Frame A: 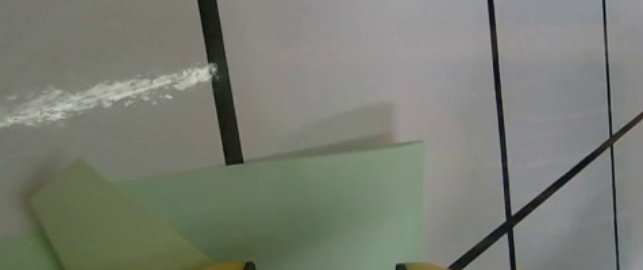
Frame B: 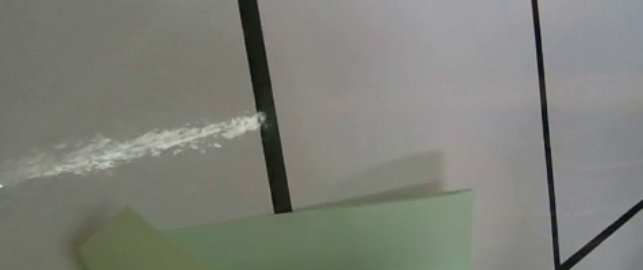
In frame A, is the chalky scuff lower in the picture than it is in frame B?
no
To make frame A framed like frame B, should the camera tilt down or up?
up
